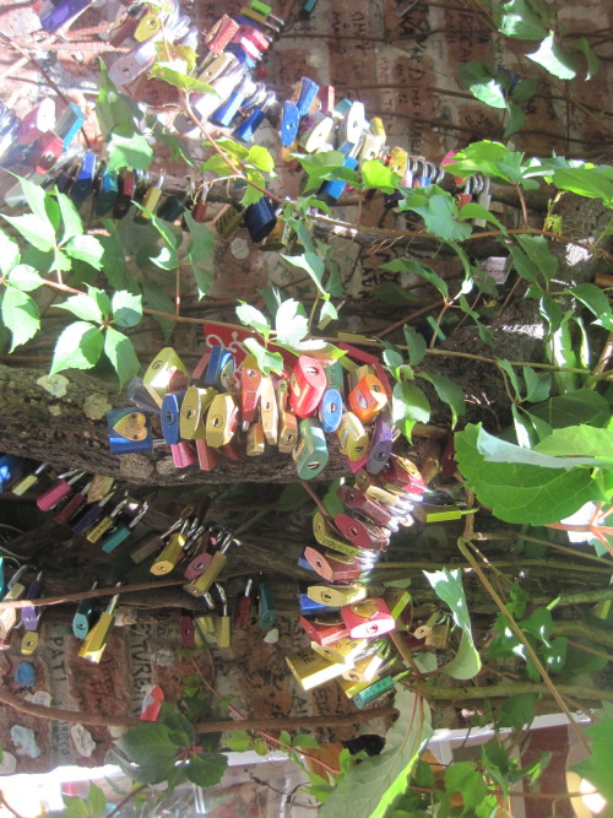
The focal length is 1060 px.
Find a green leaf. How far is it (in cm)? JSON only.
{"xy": [521, 485], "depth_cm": 66.2}
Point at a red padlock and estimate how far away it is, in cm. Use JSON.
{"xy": [307, 386], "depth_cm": 74.7}
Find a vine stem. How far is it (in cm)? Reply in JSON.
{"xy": [524, 640], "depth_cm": 85.7}
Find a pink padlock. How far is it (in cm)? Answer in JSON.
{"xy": [367, 618], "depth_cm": 82.8}
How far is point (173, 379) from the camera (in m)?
0.788
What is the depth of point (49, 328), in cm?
102.1
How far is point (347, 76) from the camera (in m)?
1.134
